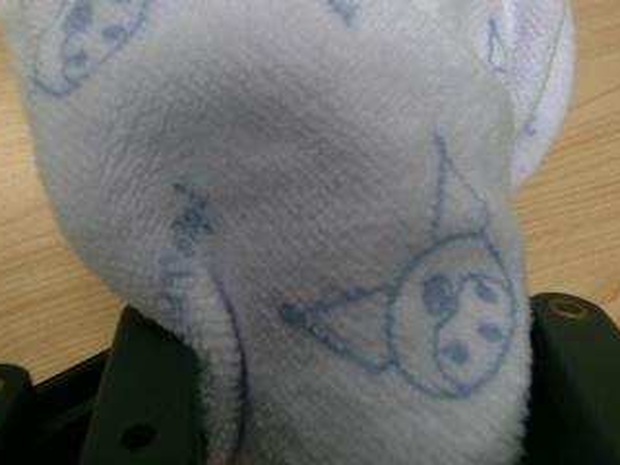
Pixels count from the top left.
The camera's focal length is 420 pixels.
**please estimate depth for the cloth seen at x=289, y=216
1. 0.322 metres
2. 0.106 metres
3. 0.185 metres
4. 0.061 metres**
4

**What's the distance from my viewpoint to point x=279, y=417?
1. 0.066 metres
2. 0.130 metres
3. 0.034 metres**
1

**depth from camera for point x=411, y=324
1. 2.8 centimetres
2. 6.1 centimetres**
2

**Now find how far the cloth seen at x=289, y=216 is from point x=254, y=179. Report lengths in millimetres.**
8 millimetres

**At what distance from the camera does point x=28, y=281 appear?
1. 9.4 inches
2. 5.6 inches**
2

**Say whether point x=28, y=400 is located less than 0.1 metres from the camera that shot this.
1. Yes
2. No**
1

